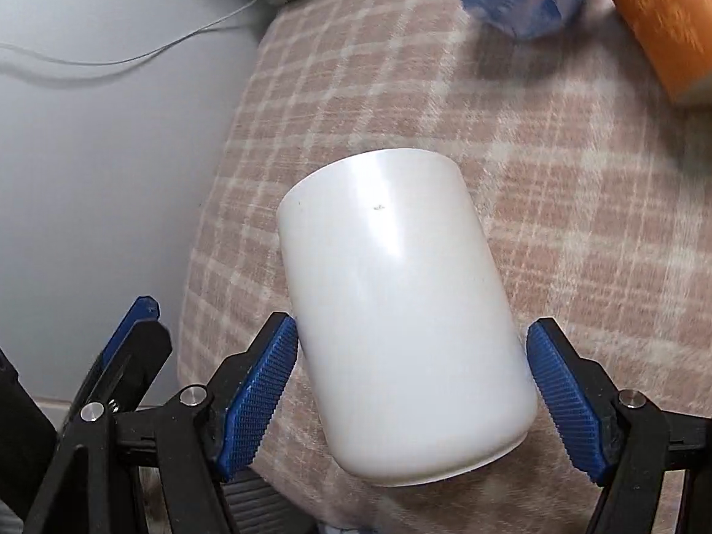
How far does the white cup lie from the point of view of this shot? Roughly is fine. About 9 cm.
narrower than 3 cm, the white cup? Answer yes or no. No.
